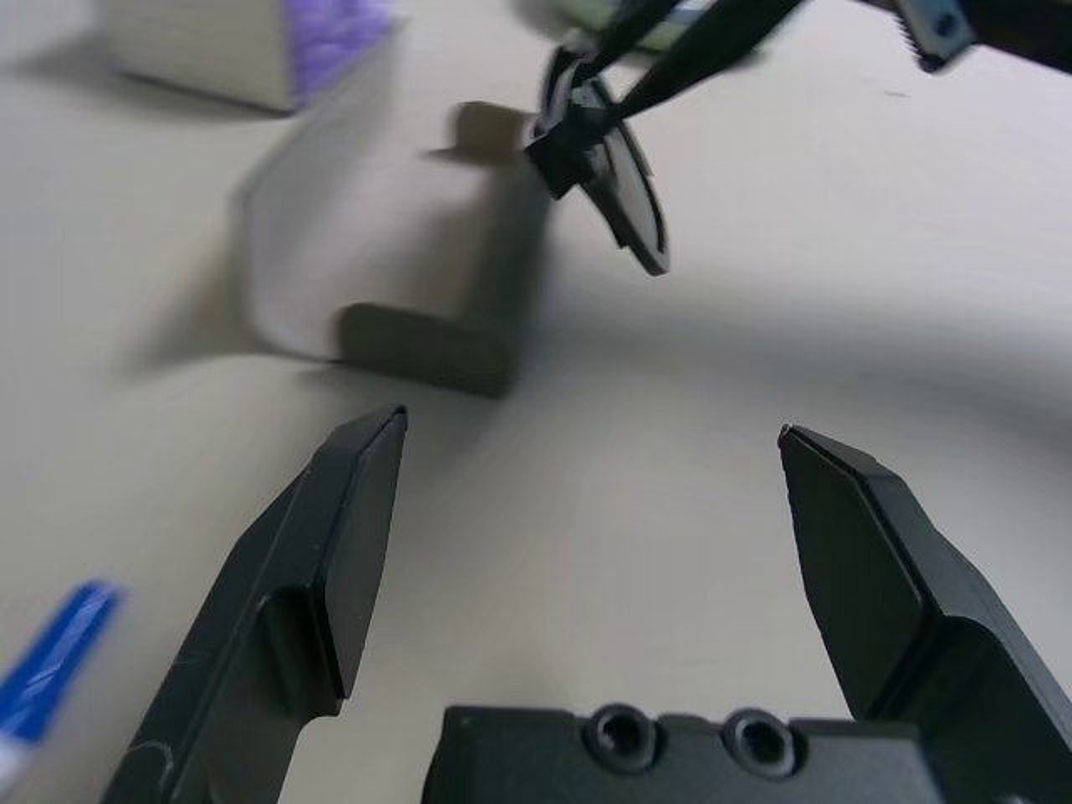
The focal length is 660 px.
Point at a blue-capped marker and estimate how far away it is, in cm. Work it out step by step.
Pixel: (30, 690)
Opposite edges: (16, 667), (62, 693)
Apparent span = √((62 - 16)² + (693 - 667)²) = 53 px
Real span ≈ 1.1 cm
Distance = focal length × real span / apparent span = 660 × 1.1 / 53 = 13.7 cm
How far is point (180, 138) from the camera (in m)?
0.299
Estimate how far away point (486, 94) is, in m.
0.376
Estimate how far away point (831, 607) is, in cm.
10.2
